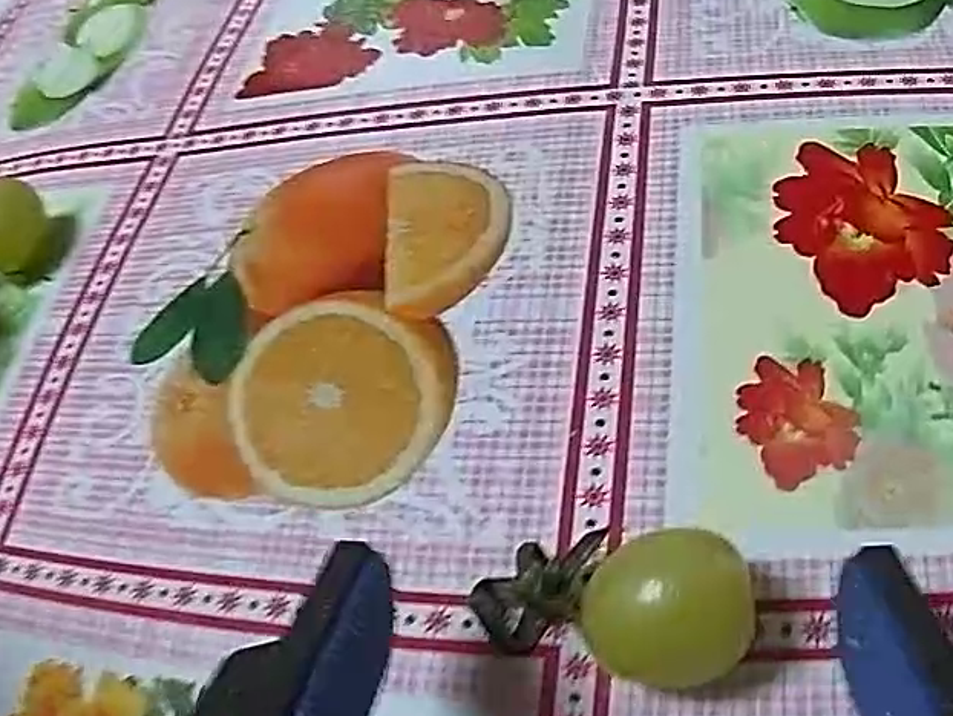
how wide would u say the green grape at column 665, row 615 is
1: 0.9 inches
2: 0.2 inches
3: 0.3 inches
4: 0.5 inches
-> 1
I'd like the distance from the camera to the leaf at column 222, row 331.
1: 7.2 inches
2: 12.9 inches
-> 1
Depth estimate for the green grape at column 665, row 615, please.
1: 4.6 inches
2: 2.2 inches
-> 1
